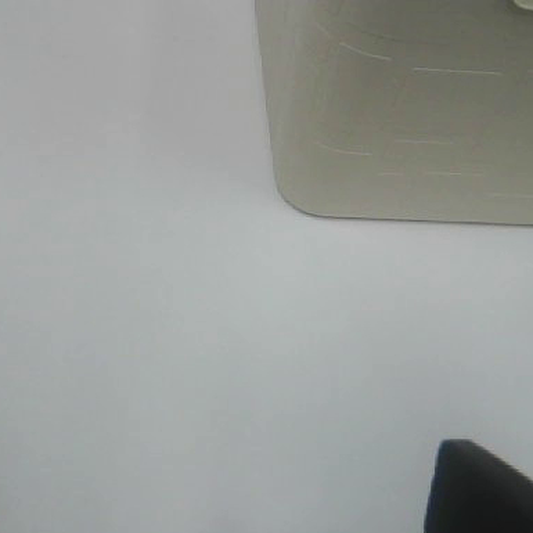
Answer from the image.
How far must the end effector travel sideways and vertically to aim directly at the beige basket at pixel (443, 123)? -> Right 5.2 in; up 1.2 in.
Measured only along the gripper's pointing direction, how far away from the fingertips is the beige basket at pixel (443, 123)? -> 11.0 in.
